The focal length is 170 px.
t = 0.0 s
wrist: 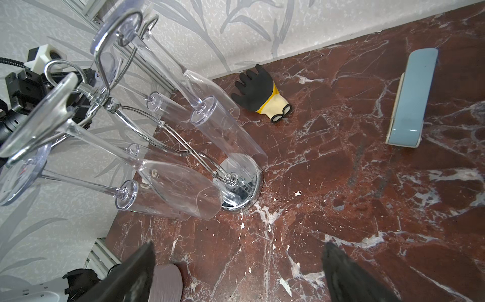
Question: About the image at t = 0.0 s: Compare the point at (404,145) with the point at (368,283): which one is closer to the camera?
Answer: the point at (368,283)

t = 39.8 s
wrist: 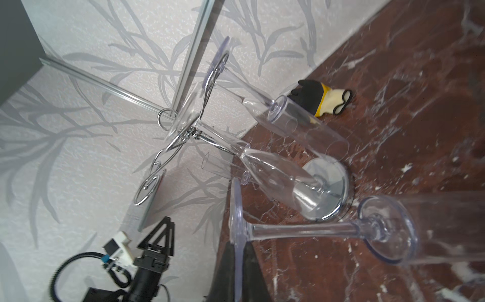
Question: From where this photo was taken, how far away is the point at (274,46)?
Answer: 58.3 centimetres

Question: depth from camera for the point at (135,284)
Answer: 35.5 centimetres

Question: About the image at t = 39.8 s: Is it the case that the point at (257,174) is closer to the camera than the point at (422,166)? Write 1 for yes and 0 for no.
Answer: 1

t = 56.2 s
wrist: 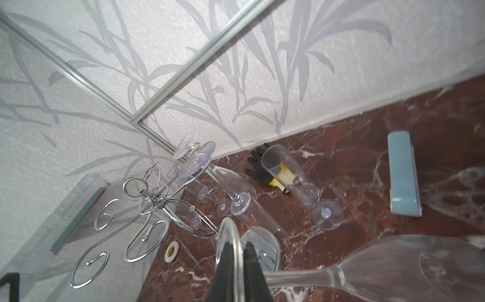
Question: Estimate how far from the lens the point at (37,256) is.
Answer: 55.8 centimetres

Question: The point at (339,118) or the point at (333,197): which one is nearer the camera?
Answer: the point at (333,197)

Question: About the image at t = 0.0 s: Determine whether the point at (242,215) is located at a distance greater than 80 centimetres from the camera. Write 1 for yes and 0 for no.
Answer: 0

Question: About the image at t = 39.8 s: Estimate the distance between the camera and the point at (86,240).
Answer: 61.7 centimetres

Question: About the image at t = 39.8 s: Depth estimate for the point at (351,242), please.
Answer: 30.9 centimetres

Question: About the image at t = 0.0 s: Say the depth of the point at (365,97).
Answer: 36.2 centimetres

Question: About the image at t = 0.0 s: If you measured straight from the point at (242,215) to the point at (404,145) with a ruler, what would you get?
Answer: 32.6 centimetres

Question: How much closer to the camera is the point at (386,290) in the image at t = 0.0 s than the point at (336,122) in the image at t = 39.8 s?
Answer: 36.6 centimetres

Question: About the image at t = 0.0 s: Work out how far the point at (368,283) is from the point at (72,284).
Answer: 60.5 centimetres

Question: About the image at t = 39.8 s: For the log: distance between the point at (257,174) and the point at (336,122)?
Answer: 32.0 centimetres

